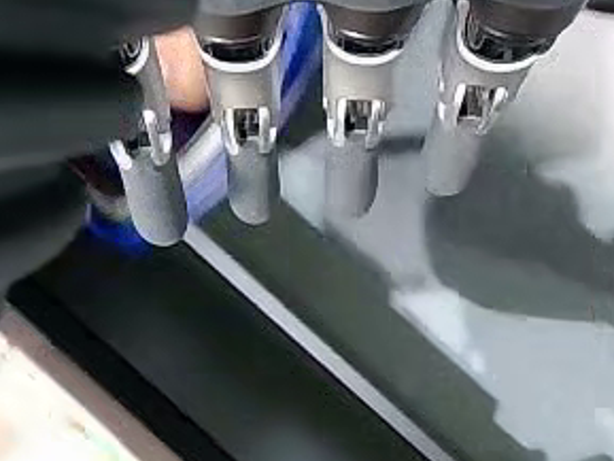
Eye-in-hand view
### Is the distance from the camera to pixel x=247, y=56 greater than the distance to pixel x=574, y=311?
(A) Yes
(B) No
(B) No

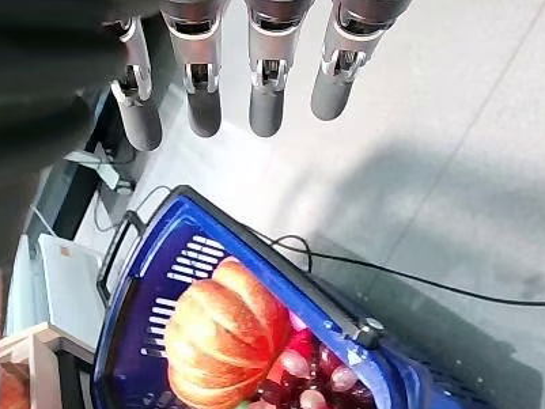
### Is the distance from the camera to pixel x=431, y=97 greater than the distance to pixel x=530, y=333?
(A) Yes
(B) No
(A) Yes

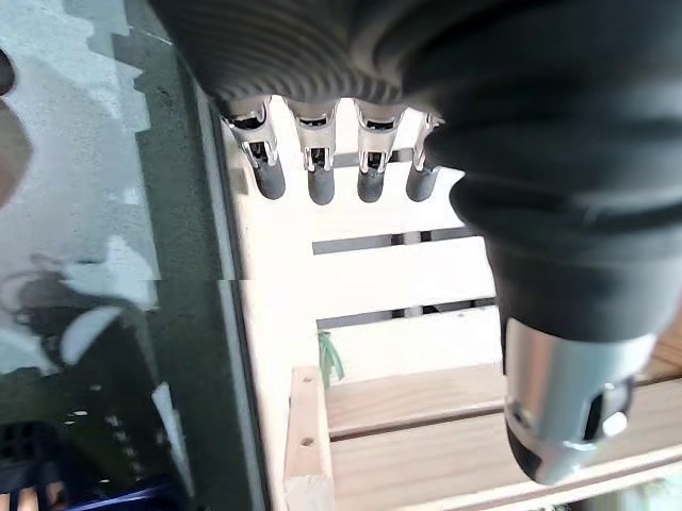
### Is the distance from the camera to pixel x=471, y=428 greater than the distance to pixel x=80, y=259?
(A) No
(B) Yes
(A) No

